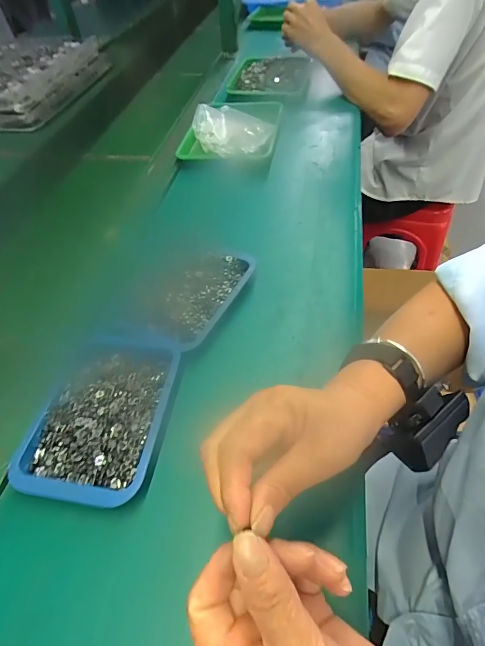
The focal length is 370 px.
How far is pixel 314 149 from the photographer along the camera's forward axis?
646 mm

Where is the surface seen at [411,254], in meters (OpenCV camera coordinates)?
(0.736, -0.301, 1.604)

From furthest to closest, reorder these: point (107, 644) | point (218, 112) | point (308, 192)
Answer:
point (218, 112) → point (308, 192) → point (107, 644)

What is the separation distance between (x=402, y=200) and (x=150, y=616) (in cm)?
101.6

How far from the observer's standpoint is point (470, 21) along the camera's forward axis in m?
0.665

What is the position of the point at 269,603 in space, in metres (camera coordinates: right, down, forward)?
(0.012, 0.124, 0.164)

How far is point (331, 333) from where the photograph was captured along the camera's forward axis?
402 millimetres

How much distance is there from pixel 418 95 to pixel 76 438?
0.804 m

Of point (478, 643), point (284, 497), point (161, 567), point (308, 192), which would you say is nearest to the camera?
point (284, 497)

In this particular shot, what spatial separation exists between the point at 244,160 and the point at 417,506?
535 mm

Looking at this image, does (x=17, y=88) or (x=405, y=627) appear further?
(x=17, y=88)

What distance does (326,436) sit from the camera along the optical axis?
8.59 inches

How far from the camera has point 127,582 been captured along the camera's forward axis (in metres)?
0.351

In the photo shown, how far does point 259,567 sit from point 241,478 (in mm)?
39

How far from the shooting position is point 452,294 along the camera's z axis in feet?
1.031

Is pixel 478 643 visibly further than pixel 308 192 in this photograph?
No

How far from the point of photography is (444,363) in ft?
1.010

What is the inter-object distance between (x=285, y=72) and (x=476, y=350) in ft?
2.792

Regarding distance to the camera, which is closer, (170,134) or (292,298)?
(292,298)

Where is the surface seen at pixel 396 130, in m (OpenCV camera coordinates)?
(0.310, -0.386, 0.736)

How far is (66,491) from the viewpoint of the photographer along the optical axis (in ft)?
0.973

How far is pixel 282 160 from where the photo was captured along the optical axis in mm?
613

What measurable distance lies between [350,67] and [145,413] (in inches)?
35.64
